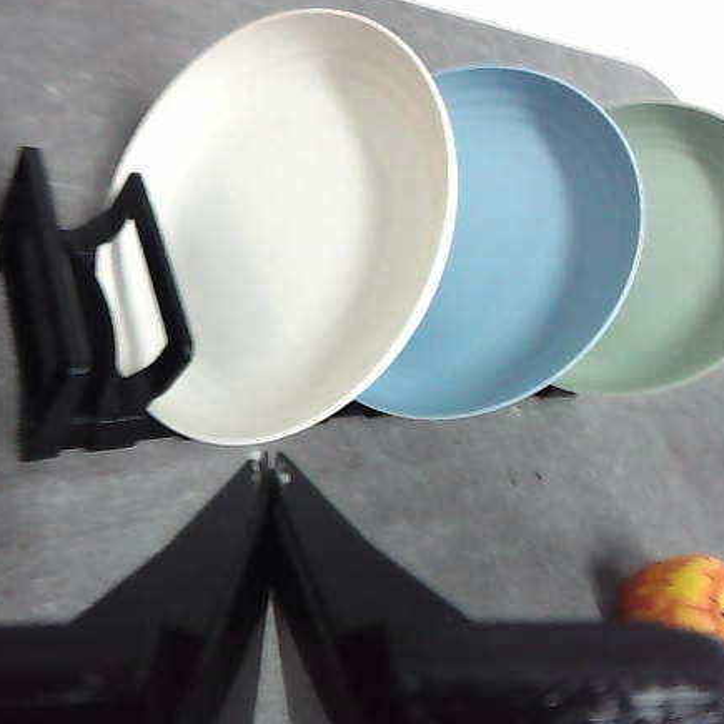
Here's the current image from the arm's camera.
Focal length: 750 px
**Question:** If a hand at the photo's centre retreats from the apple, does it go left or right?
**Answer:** Left.

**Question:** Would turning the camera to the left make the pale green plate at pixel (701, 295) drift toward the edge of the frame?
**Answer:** Yes.

